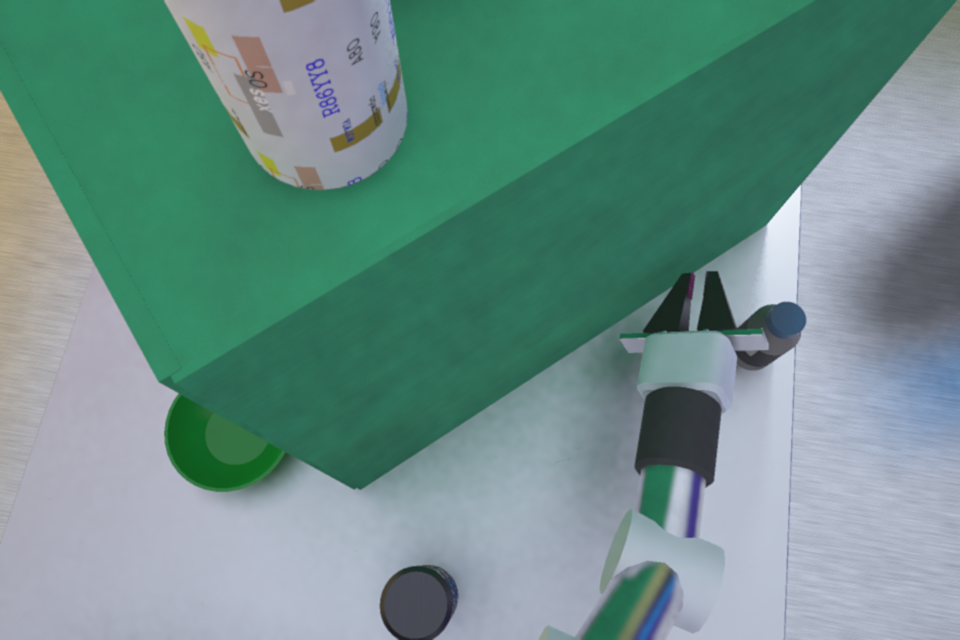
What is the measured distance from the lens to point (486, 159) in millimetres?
306

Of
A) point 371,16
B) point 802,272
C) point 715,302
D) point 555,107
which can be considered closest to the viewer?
point 371,16

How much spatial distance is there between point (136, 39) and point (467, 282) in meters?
0.180

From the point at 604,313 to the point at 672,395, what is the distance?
112 millimetres

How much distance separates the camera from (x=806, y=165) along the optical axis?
633mm

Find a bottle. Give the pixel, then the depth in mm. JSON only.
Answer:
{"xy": [778, 333], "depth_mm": 650}

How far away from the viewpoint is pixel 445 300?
0.380m

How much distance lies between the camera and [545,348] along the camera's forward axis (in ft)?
2.112

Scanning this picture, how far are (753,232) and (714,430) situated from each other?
278 mm

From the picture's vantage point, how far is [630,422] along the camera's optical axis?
720mm

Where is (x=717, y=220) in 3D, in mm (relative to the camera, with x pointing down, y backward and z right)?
(-80, -610, 190)

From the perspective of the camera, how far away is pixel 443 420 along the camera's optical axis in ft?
2.131

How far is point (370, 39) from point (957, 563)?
1.691 metres

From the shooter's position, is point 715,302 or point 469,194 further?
point 715,302

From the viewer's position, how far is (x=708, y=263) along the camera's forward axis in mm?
768

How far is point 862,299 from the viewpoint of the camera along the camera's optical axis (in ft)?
5.460

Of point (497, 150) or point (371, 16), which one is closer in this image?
point (371, 16)

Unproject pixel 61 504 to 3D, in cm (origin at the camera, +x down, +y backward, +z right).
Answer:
(16.9, -69.9, -38.4)
